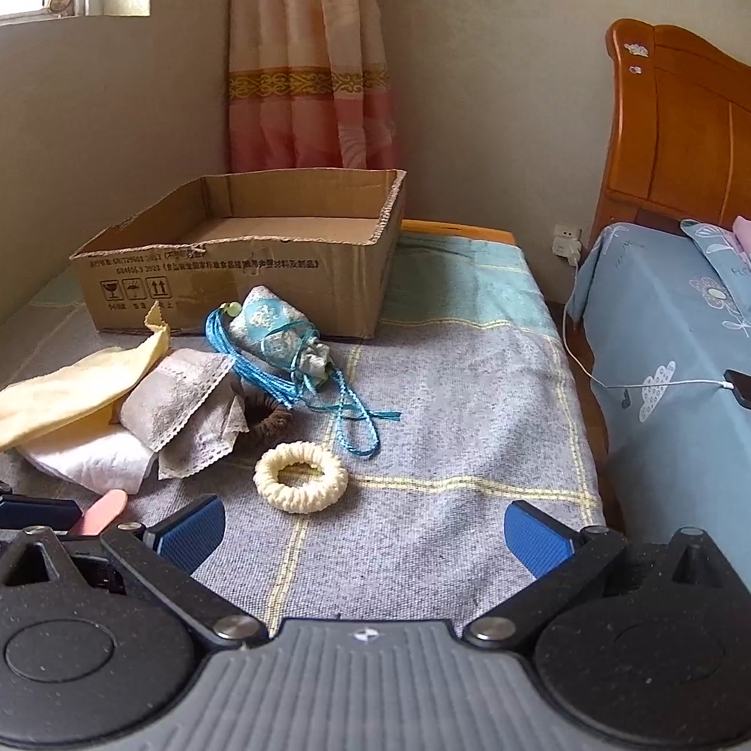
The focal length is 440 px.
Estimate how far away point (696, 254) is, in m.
0.808
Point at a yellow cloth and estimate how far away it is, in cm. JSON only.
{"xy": [28, 409], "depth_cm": 20.3}
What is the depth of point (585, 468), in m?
0.229
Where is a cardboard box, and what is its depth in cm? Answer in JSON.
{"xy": [298, 251], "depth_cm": 26.5}
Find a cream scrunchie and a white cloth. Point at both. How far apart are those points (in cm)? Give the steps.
Cream scrunchie: pixel (304, 499), depth: about 20.0 cm
White cloth: pixel (110, 459), depth: about 20.8 cm
Difference across the image: about 11.2 cm
Depth difference = 20.8 - 20.0 = 0.8 cm
Straight-line distance = sqrt(difference across the image^2 + depth difference^2) = sqrt(11.2^2 + 0.8^2) = 11.2 cm
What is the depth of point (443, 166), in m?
1.111
